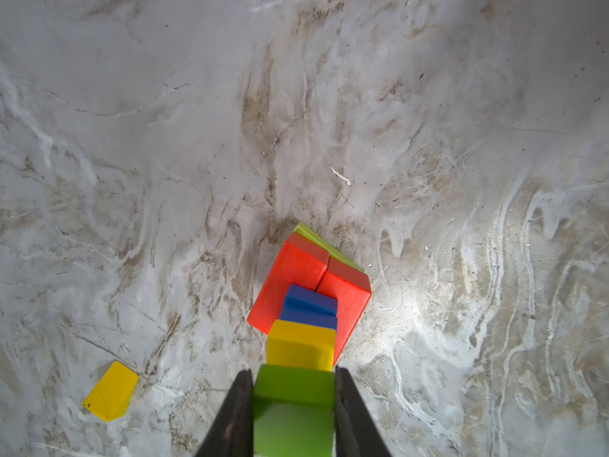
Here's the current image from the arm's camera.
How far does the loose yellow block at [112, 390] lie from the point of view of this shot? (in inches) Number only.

9.3

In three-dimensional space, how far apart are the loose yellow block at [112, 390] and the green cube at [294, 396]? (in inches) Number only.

10.0

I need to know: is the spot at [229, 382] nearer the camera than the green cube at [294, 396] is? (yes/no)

No.

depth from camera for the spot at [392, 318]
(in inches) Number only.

7.8

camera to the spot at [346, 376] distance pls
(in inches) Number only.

3.4

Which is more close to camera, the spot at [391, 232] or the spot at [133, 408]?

spot at [391, 232]

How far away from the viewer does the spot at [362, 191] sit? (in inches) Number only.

7.3

